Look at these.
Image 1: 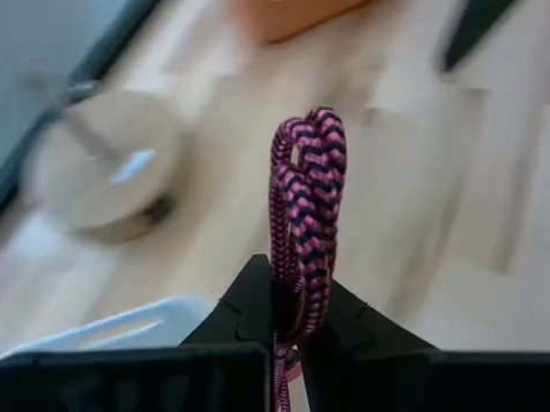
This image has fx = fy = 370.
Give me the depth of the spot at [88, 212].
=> 0.277 m
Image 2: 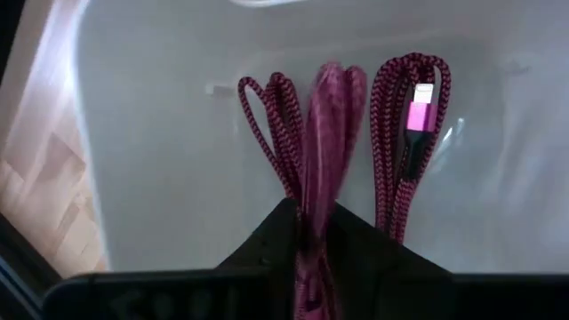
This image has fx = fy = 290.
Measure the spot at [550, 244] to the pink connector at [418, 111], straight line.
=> 0.083 m
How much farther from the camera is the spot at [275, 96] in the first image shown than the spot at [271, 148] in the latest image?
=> 0.213 m
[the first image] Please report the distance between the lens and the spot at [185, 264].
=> 0.286 m
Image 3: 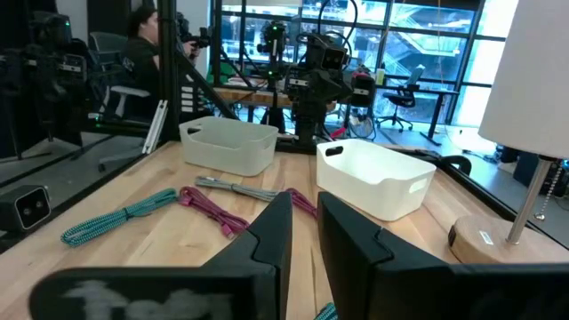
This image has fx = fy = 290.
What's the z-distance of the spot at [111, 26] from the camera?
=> 2.877 m
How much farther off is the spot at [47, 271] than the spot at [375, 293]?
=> 0.247 m
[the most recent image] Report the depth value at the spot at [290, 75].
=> 0.580 m
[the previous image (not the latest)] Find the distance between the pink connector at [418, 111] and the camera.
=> 0.106 m
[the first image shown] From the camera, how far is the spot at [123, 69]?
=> 0.392 m
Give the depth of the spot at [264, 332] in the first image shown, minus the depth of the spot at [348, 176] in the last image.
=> -0.447 m
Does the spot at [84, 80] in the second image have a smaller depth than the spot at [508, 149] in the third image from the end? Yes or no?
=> Yes
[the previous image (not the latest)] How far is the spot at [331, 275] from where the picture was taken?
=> 0.100 m
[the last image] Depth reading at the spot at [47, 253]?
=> 0.338 m
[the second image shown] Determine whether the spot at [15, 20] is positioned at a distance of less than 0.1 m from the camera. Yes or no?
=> No
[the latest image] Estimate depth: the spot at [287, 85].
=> 0.581 m
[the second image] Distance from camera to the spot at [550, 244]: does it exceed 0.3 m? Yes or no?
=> No
